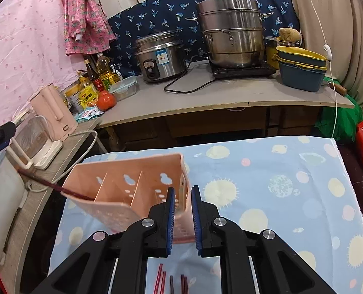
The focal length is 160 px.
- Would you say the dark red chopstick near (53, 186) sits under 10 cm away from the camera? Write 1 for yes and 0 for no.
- 0
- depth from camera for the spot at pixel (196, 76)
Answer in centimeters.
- I'd estimate 71.6 cm.
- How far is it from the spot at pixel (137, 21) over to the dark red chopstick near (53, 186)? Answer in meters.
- ~1.029 m
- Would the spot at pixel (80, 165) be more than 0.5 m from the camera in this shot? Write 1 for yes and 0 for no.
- 0
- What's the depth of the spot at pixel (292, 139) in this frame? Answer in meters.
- 0.322 m.
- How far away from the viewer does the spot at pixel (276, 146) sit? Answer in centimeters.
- 32.1 cm or so.
